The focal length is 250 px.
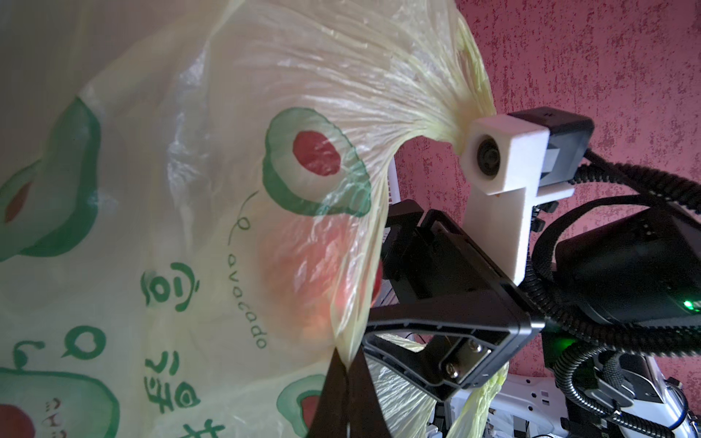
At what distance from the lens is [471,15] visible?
0.578m

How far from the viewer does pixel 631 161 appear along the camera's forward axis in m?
0.501

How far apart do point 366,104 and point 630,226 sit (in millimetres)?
183

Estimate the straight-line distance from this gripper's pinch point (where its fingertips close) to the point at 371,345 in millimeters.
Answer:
25

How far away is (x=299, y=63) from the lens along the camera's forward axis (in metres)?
0.078

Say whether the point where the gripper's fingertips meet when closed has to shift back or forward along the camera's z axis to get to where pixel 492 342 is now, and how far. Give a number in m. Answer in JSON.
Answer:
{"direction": "forward", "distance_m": 0.019}

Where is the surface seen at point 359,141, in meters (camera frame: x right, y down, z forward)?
(0.004, -0.025, 0.086)

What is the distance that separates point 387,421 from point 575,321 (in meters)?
0.172

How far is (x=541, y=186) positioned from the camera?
11.6cm

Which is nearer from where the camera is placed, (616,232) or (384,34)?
(384,34)

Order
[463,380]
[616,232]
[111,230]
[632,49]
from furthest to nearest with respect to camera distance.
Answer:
[632,49] → [616,232] → [463,380] → [111,230]

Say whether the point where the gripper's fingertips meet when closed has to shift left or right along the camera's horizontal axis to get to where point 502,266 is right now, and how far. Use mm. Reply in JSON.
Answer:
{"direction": "right", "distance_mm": 91}

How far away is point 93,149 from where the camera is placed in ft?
0.276

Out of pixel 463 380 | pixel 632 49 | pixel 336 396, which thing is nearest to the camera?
pixel 336 396

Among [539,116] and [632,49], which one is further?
[632,49]

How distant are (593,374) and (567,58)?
0.605m

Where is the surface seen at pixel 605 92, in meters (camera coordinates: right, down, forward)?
(0.522, -0.237, 0.499)

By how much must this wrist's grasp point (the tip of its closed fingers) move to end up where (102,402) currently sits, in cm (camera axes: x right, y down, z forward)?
(-9.9, 1.9, 0.4)

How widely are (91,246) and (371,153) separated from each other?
110 millimetres

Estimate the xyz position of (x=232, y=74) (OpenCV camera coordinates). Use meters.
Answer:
(-0.037, -0.043, 0.079)

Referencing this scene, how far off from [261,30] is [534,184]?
0.407ft

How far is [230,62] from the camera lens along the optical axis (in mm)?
78

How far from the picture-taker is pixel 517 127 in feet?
0.339

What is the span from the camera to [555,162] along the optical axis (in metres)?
0.108

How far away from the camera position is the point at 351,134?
8.5 centimetres

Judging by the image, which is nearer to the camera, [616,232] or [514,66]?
[616,232]

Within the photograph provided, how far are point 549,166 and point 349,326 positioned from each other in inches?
4.24
